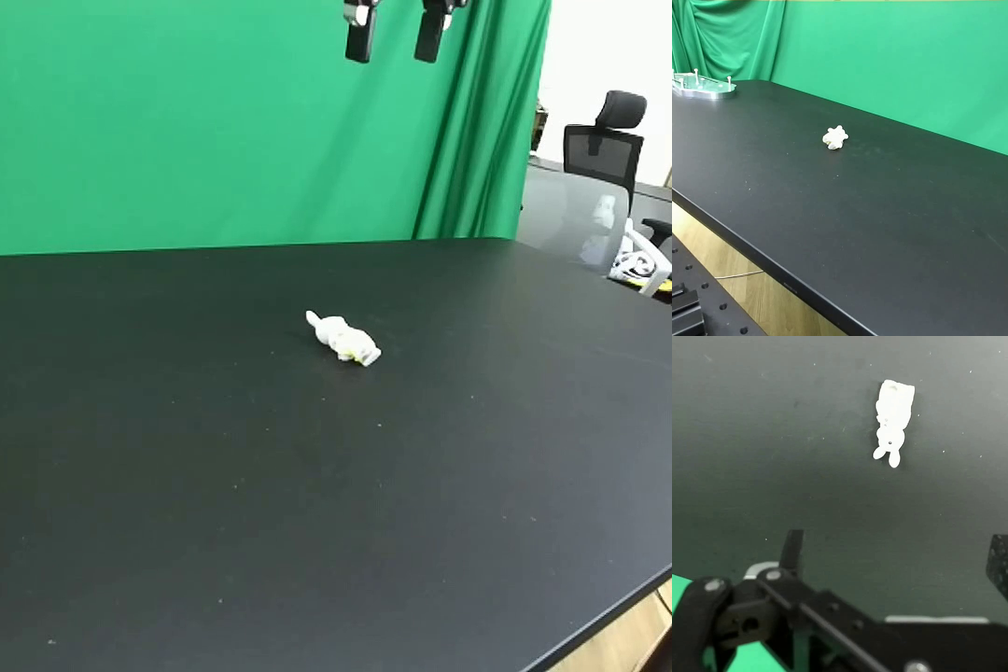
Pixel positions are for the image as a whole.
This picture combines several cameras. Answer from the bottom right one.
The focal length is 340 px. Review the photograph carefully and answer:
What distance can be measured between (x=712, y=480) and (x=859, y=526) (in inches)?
8.67

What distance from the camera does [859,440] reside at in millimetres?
438

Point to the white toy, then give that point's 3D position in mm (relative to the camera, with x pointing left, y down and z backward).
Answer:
(894, 412), at (-63, -105, -397)

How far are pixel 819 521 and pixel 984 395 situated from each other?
26.5 centimetres

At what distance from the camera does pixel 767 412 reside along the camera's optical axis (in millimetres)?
434

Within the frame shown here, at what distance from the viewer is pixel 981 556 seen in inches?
19.50

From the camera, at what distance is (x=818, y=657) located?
0.336ft

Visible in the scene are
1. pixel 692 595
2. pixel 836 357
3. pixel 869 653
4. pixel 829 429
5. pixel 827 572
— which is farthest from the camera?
pixel 827 572

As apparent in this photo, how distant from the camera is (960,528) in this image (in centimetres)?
47.9

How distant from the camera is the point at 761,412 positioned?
1.428ft

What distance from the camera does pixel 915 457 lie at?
0.440m

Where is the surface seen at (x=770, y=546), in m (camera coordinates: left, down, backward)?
(0.107, 0.066, -0.525)

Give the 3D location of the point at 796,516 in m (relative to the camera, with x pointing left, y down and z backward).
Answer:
(0.063, 0.017, -0.496)

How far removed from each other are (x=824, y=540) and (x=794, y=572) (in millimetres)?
385

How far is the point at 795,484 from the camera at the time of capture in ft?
1.557

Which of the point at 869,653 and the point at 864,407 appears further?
the point at 864,407

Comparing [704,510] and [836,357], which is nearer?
[836,357]

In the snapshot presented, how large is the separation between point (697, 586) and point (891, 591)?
18.37 inches
